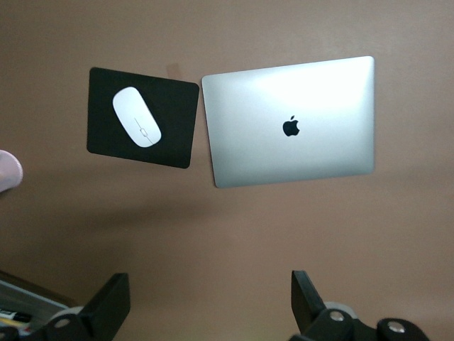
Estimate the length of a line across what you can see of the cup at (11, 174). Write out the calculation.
True size ~ 6.6 cm
Opposite edges: (11, 154), (11, 187)
Apparent size = 187 - 154 = 33 px
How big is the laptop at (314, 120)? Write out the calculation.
True size ~ 30.0 cm
Opposite edges: (209, 133), (373, 114)
Apparent size = sqrt((373 - 209)**2 + (133 - 114)**2) = 165 px
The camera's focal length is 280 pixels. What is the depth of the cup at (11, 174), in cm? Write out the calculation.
Depth = focal length * true size / apparent size = 280 * 6.6 / 33 = 56.0 cm
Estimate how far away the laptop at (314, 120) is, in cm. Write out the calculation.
Depth = focal length * true size / apparent size = 280 * 30.0 / 165 = 50.9 cm
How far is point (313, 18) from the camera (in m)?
0.467
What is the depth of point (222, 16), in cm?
47.3
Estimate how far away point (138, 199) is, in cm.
55.7
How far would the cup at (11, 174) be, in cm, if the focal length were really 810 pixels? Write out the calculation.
Depth = focal length * true size / apparent size = 810 * 6.6 / 33 = 162.0 cm
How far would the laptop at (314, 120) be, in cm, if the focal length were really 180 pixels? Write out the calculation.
Depth = focal length * true size / apparent size = 180 * 30.0 / 165 = 32.7 cm
